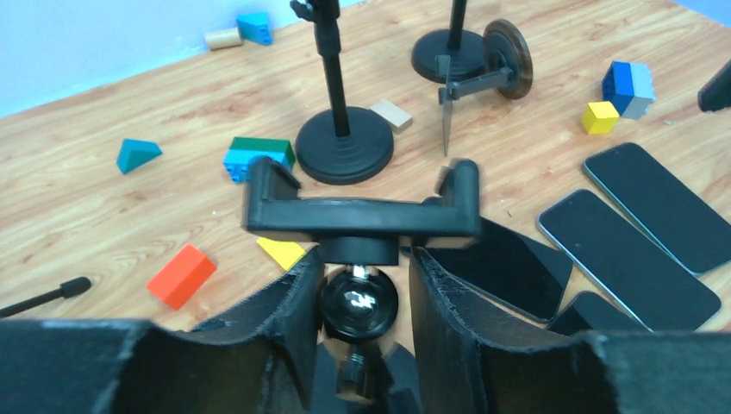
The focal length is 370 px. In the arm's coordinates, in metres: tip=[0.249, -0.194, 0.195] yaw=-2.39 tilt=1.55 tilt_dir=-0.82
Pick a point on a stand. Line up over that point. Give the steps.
Stand: at (343, 144)
Where the gripper would land: (384, 372)
Error right in the image ≈ -0.041 m
Error up in the image ≈ 0.230 m
Image right, in the arm's axes = (cos(yaw), sin(yaw)) = (cos(-2.39), sin(-2.39)) = (-0.731, -0.683)
Image up, in the arm's axes = (-sin(yaw), cos(yaw)) = (0.683, -0.731)
Move = error right * image right + error up * image up = -0.041 * (-0.731, -0.683) + 0.230 * (0.683, -0.731) = (0.187, -0.140) m
Goal = tip + move = (0.249, -0.194) + (0.187, -0.140) = (0.436, -0.334) m
Distance to move = sqrt(0.187^2 + (-0.140)^2) = 0.234 m
Lined up to begin with (within 0.02 m)? 0.234 >= 0.02, so no
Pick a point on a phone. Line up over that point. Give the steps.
Phone: at (663, 207)
Where the gripper would land: (384, 372)
Error right in the image ≈ 0.271 m
Error up in the image ≈ 0.144 m
Image right, in the arm's axes = (cos(yaw), sin(yaw)) = (cos(-2.39), sin(-2.39)) = (-0.731, -0.683)
Image up, in the arm's axes = (-sin(yaw), cos(yaw)) = (0.683, -0.731)
Move = error right * image right + error up * image up = 0.271 * (-0.731, -0.683) + 0.144 * (0.683, -0.731) = (-0.100, -0.290) m
Goal = tip + move = (0.249, -0.194) + (-0.100, -0.290) = (0.149, -0.484) m
Distance to move = sqrt((-0.100)^2 + (-0.290)^2) = 0.307 m
Lined up to begin with (within 0.02 m)? 0.307 >= 0.02, so no
